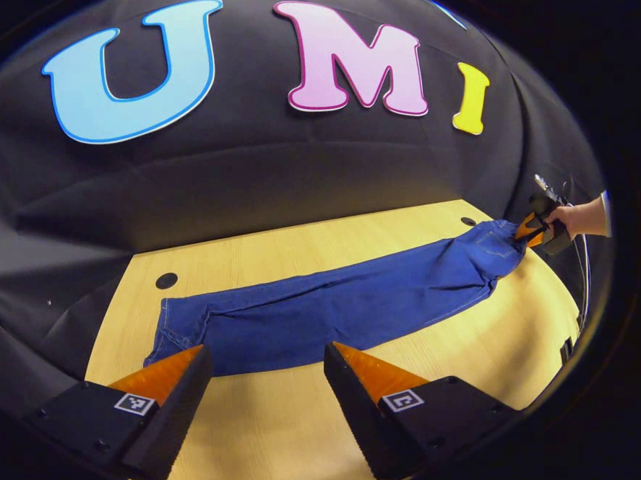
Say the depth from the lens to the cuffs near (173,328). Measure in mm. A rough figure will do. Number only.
304
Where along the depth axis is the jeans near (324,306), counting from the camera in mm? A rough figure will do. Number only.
371
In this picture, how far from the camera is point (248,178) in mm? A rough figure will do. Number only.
409
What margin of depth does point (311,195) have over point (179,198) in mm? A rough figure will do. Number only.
126
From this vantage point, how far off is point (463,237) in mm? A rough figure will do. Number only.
548
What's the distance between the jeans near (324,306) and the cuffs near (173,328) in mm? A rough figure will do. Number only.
263
